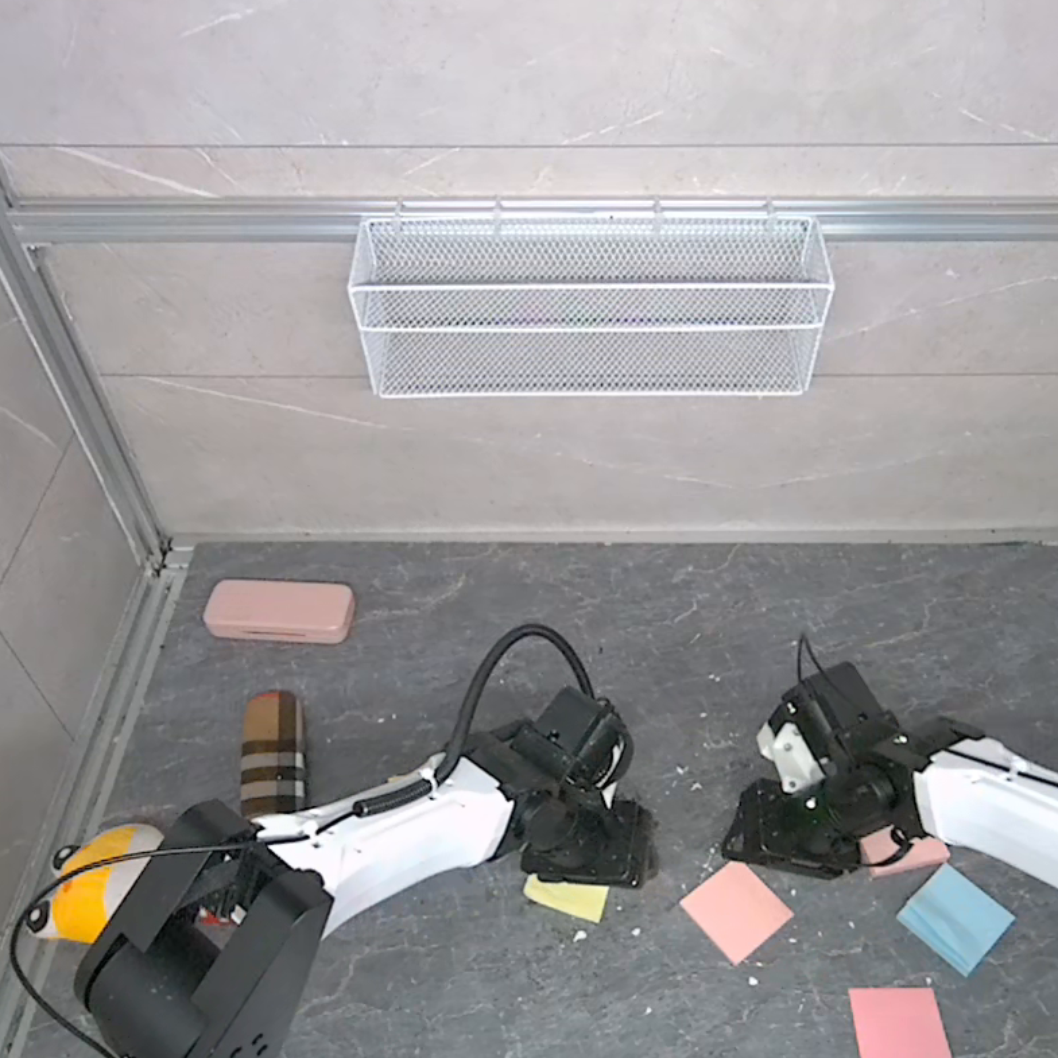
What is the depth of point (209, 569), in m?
1.211
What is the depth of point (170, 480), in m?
1.206
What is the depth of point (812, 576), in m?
1.205
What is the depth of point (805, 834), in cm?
79.9
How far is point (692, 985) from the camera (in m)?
0.880
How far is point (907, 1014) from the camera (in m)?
0.867
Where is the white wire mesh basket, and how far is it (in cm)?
(658, 318), 90.2 cm
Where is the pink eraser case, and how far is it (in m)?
(317, 612), 1.132 m
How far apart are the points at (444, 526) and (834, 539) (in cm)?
50.0
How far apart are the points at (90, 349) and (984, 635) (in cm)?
105.4
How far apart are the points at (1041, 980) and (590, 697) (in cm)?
51.1
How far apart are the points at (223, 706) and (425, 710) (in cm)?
22.1
